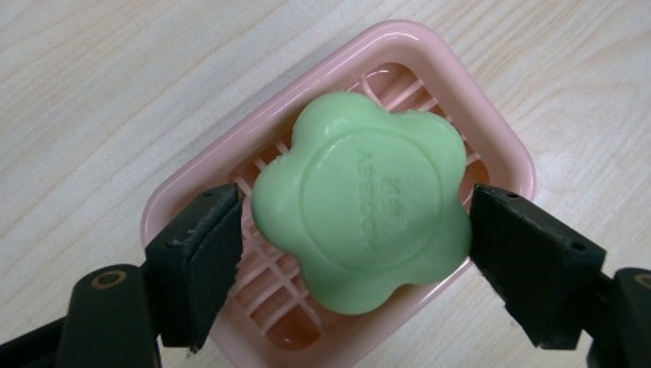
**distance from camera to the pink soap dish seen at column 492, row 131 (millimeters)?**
Maybe 115 millimeters.

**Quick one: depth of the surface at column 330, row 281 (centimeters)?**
It's 9 centimeters away.

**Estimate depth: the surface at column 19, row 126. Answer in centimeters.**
Approximately 13 centimeters.

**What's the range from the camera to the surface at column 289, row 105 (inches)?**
Maybe 4 inches.

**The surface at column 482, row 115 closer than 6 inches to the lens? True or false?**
true

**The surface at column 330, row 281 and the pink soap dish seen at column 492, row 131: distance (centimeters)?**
Roughly 8 centimeters in a straight line.

